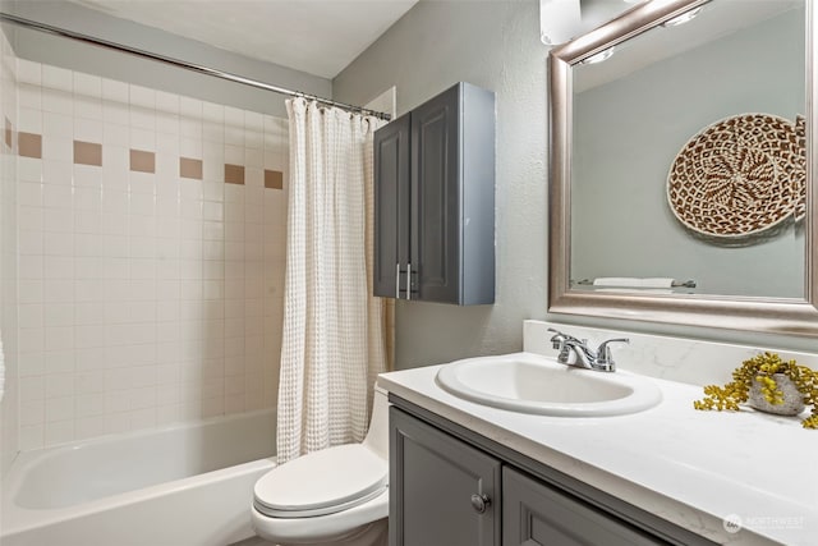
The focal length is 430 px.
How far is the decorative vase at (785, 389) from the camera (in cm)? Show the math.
Opposite edges: (747, 402), (804, 402)
True span ≈ 10.6 cm
Apparent span = 804 - 747 = 57 px
Depth = focal length · true span / apparent span = 430 · 10.6 / 57 = 80.0 cm
